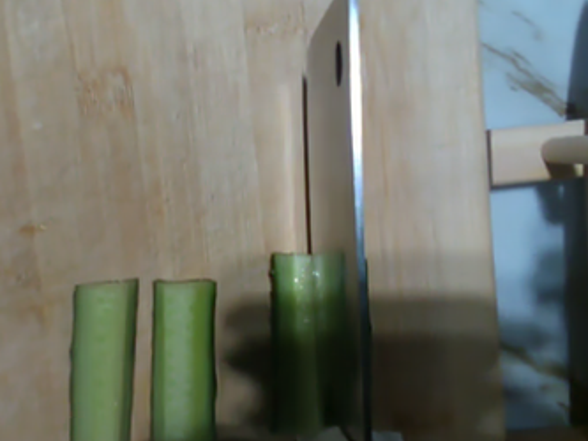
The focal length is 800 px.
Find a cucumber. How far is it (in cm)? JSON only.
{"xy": [105, 302], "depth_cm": 27.3}
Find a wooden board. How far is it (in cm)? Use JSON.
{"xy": [46, 96], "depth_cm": 27.3}
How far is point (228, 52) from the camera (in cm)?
27.0
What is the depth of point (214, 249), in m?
0.278
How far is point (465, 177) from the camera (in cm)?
27.3
